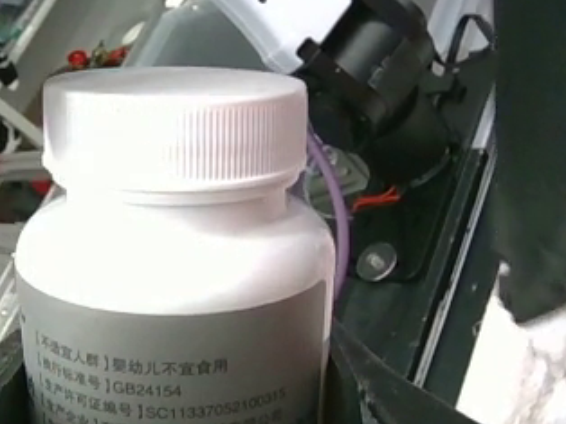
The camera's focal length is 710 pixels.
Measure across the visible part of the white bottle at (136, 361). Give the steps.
Actual size ≈ 4.5 cm
Endpoints: (26, 361), (325, 361)
Apparent size = 325 − 26 = 299 px
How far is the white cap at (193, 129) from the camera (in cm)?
9.8
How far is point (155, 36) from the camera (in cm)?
96.2
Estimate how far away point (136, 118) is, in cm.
8.9
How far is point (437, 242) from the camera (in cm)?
47.9
